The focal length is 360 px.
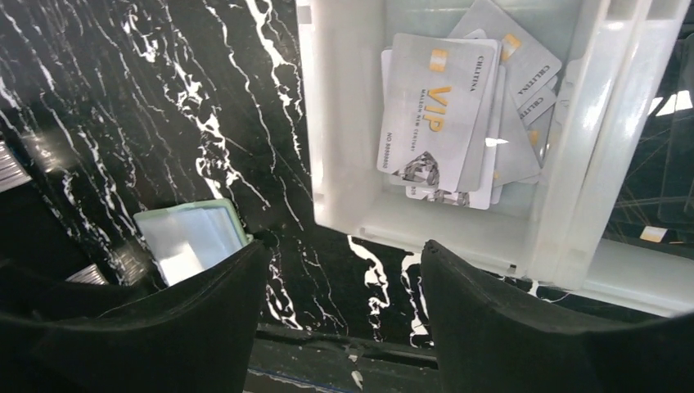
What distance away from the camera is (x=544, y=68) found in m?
0.174

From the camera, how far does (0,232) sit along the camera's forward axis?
516mm

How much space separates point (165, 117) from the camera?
1.121ft

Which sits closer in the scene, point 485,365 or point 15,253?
point 485,365

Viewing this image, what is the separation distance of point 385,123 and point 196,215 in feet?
0.826

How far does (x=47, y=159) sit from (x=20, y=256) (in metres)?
0.161

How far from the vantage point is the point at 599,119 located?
119 millimetres

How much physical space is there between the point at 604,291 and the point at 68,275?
2.320ft

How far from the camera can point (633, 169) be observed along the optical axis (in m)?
0.165

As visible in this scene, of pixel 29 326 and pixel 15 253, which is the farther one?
pixel 15 253

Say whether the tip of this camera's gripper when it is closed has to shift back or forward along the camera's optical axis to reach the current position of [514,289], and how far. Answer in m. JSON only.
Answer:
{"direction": "back", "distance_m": 0.057}

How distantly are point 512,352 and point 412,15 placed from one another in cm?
18.6

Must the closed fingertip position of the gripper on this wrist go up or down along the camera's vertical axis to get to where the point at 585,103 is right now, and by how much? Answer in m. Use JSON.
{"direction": "up", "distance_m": 0.052}

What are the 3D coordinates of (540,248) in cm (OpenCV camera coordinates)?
(8.2, 2.0, 14.9)

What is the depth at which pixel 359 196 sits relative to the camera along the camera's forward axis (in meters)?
0.225

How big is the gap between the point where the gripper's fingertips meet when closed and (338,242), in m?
0.164

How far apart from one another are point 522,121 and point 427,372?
25.8cm

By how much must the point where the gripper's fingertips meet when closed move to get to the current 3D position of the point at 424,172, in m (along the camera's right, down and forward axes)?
(0.050, -0.037, 0.074)

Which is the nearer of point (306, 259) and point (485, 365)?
point (485, 365)

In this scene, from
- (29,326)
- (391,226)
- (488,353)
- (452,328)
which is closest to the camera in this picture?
(29,326)

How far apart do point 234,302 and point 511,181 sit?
17.0 cm

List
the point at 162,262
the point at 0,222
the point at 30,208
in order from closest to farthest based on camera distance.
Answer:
the point at 162,262 < the point at 0,222 < the point at 30,208

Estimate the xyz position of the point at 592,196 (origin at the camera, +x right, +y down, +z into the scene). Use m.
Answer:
(0.091, -0.001, 0.131)

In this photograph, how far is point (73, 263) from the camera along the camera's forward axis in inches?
22.91

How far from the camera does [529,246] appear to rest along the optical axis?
0.588 ft

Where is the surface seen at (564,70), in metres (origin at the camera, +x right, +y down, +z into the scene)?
(0.106, -0.064, 0.173)

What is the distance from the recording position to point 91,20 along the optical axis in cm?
32.7
